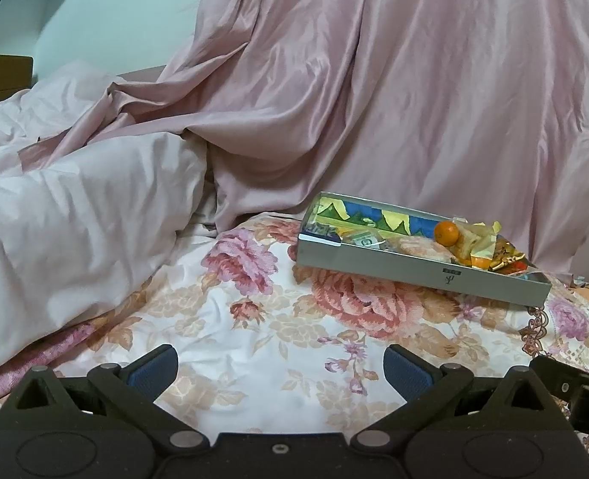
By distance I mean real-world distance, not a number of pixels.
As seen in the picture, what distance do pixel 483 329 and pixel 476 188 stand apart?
0.39 m

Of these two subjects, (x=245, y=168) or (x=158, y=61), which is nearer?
(x=245, y=168)

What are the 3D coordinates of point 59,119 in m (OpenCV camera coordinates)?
(-0.460, -0.254, 0.473)

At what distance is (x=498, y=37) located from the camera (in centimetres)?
48.7

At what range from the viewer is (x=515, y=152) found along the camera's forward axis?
0.59m

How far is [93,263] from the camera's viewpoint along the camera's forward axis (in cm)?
25.7

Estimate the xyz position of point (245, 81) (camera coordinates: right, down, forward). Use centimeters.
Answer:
(-9.3, -31.2, 56.7)

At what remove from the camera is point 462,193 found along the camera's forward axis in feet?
2.09

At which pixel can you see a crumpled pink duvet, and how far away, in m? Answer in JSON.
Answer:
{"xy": [56, 233], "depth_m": 0.216}

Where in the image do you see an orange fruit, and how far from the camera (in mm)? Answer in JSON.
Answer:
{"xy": [446, 233], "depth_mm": 388}

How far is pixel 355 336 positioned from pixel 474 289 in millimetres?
156

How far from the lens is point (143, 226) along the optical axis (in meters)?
0.34

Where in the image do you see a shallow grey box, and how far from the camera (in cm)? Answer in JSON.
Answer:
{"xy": [414, 271], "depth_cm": 33.9}

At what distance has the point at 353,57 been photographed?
0.54 m

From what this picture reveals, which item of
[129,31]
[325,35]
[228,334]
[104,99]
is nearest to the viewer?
[228,334]

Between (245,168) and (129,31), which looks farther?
(129,31)

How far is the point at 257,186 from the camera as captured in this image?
1.856ft

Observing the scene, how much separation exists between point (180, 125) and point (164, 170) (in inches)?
2.77

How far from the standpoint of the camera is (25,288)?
0.18 m

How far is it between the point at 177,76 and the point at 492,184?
69.1cm
